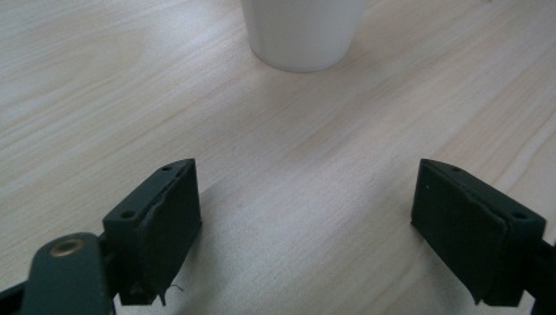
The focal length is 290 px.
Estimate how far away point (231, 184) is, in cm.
11.9
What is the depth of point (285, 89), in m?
0.14
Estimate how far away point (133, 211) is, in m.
0.06
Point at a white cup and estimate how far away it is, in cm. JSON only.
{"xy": [299, 29], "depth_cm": 12.4}
